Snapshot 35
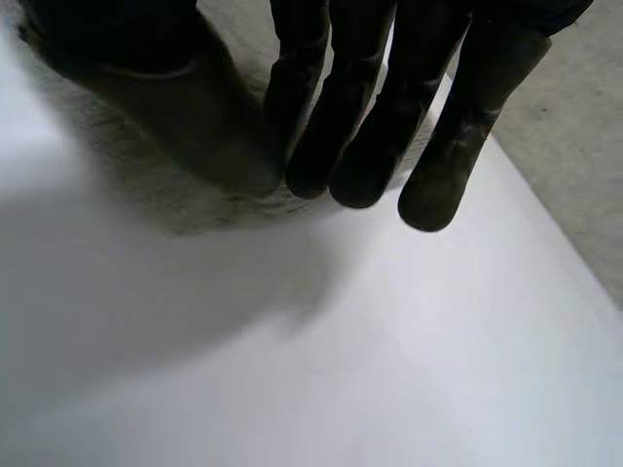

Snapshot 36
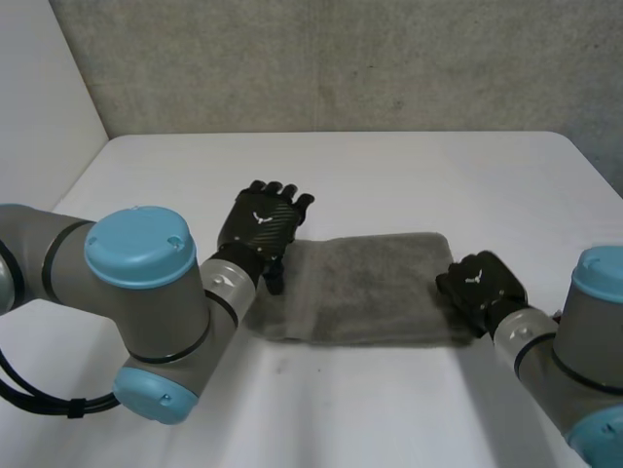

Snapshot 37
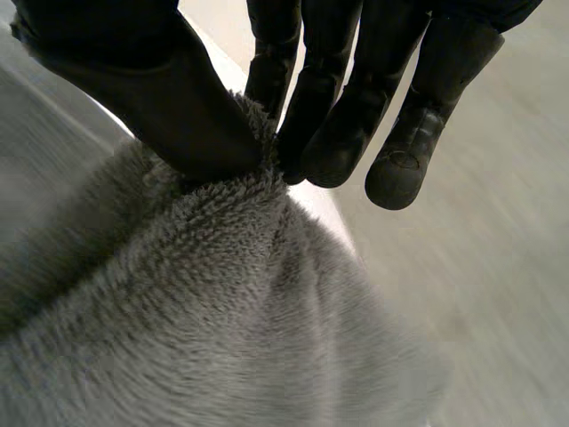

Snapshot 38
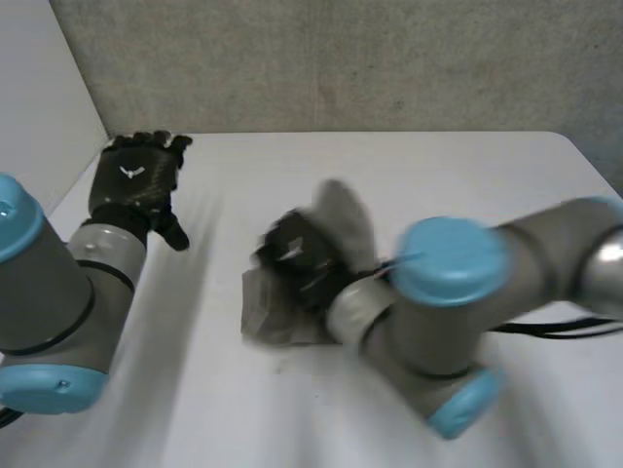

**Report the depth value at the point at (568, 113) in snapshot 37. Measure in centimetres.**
57.9

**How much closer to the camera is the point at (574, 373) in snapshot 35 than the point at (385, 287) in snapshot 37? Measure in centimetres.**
35.6

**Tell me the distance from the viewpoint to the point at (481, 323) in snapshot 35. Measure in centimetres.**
23.7

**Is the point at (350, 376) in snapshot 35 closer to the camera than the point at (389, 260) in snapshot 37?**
yep

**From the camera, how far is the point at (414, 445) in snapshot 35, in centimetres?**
14.9

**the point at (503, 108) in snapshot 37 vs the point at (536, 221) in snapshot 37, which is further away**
point at (503, 108) in snapshot 37

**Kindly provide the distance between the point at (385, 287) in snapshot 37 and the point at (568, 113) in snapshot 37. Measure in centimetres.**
42.6

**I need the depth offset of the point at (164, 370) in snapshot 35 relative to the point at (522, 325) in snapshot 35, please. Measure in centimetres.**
-17.7

